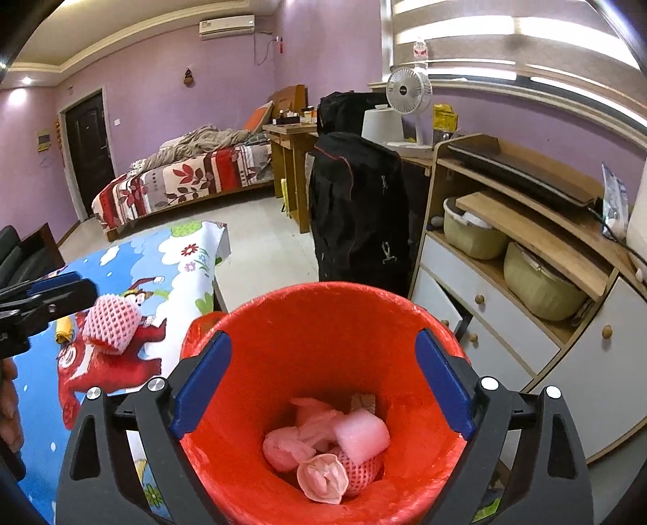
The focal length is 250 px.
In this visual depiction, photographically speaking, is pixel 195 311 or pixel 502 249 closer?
pixel 195 311

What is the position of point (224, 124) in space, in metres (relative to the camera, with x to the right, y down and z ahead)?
(-1.438, -2.048, 2.934)

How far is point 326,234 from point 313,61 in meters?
1.81

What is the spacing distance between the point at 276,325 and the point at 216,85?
12.380 feet

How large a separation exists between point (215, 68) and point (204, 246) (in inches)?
141.79

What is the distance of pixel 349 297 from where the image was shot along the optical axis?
276mm

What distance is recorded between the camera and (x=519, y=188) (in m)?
0.37

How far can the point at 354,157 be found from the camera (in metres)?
0.65

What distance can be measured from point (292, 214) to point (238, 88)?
2.50 m

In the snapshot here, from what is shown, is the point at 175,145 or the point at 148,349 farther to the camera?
the point at 175,145

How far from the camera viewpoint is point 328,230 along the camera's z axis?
841mm

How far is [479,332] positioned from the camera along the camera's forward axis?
53.0 cm

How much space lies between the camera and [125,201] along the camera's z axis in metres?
1.72

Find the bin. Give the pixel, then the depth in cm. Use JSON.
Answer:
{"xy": [324, 323], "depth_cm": 29.3}

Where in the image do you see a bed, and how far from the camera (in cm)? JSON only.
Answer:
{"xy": [182, 182], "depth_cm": 189.7}

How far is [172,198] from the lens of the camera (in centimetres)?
192.0

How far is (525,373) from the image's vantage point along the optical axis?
0.39 m

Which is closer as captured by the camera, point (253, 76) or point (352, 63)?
point (352, 63)

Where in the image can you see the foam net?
[111, 323]

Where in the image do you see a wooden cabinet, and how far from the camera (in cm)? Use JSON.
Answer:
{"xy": [499, 315], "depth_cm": 46.4}

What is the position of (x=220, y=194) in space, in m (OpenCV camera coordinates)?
(-0.976, -0.677, 2.107)
